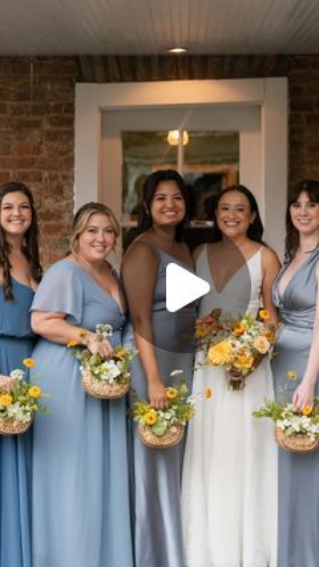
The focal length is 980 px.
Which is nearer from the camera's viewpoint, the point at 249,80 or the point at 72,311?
the point at 72,311

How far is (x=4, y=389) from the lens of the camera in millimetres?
3667

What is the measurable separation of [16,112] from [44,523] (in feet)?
9.17

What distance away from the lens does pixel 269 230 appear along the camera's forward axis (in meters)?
5.66

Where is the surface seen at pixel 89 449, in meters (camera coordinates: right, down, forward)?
(-0.28, 0.67, 3.95)

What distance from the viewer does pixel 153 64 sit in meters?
5.75

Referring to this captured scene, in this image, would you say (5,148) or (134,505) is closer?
(134,505)

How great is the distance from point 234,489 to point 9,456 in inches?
38.1

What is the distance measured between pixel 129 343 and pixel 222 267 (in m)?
0.52

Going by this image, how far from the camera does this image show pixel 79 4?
4.61 m

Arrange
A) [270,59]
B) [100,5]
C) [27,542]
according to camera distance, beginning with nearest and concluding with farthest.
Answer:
[27,542]
[100,5]
[270,59]

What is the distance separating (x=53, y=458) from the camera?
3944mm

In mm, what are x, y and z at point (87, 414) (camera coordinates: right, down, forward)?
(-292, 531, 3947)

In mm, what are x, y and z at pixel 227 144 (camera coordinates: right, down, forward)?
(412, -840, 5869)

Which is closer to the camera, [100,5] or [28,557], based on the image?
[28,557]

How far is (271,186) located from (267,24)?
101cm

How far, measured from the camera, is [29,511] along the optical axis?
3930 mm

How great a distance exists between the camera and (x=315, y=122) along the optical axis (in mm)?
5712

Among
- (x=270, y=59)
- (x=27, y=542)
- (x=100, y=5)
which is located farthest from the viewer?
(x=270, y=59)

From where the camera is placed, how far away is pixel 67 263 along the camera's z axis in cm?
392

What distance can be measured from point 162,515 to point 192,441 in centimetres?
33

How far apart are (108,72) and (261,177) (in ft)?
3.58

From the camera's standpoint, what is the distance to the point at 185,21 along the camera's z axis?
4905 mm
